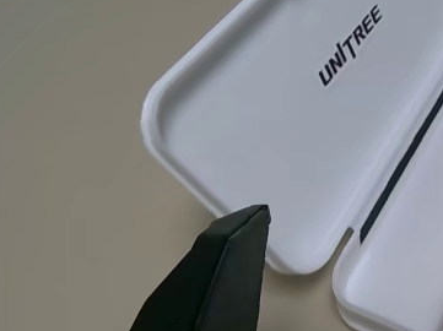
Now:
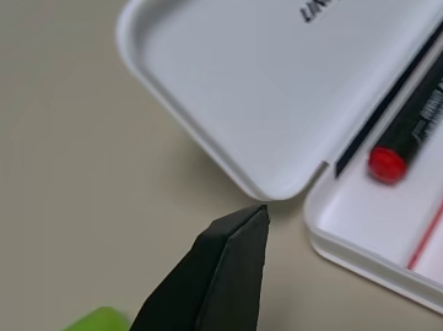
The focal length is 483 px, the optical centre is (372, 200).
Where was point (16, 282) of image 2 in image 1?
out of view
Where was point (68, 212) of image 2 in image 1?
[84, 286]
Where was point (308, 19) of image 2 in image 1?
[326, 81]
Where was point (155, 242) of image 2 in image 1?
hidden
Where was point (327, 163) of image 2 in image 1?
[351, 229]
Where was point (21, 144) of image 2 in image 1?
[32, 212]
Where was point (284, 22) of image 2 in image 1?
[302, 88]
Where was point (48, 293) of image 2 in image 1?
out of view
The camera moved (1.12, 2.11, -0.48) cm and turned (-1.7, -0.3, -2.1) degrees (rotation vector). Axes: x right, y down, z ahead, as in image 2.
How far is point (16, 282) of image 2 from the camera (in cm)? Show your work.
Match in image 1: out of view, so can't triangulate
Depth ~ 19.2 cm
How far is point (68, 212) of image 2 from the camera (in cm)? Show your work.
Match in image 1: (84, 286)
Lens distortion: too large to triangulate
Depth ~ 21.1 cm
